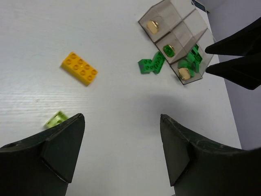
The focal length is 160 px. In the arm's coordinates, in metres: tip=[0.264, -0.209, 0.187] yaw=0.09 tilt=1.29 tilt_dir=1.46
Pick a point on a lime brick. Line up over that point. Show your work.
Lime brick: at (57, 119)
Spot straight below the gripper: (69, 135)
Error right in the picture ≈ -0.028 m
Error up in the picture ≈ 0.023 m
Picture right, in the arm's axes = (cos(yaw), sin(yaw)) = (cos(0.09), sin(0.09)) = (0.996, 0.090)
Picture up, in the arm's axes = (-sin(yaw), cos(yaw)) = (-0.090, 0.996)
Move = error right × picture right + error up × picture up = -0.028 × (0.996, 0.090) + 0.023 × (-0.090, 0.996) = (-0.030, 0.020) m
Goal = tip + move = (0.264, -0.209) + (-0.030, 0.020) = (0.234, -0.189) m
Distance to move = √((-0.030)² + 0.020²) = 0.036 m
Lined up before the move (within 0.02 m)? 0.036 ≥ 0.02, so no
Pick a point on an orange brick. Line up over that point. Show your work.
Orange brick: at (80, 68)
Spot straight below the gripper: (69, 135)
Error right in the picture ≈ -0.002 m
Error up in the picture ≈ 0.123 m
Picture right, in the arm's axes = (cos(yaw), sin(yaw)) = (cos(0.09), sin(0.09)) = (0.996, 0.090)
Picture up, in the arm's axes = (-sin(yaw), cos(yaw)) = (-0.090, 0.996)
Move = error right × picture right + error up × picture up = -0.002 × (0.996, 0.090) + 0.123 × (-0.090, 0.996) = (-0.013, 0.122) m
Goal = tip + move = (0.264, -0.209) + (-0.013, 0.122) = (0.251, -0.087) m
Distance to move = √((-0.013)² + 0.122²) = 0.123 m
Lined up before the move (within 0.02 m)? 0.123 ≥ 0.02, so no
